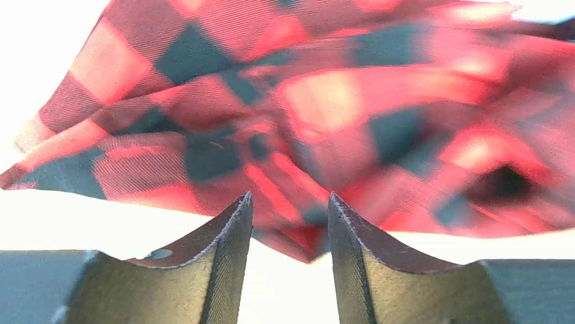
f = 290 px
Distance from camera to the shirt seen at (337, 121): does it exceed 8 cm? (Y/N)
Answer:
Y
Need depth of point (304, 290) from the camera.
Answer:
27.1 cm
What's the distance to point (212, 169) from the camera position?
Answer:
17.8 cm
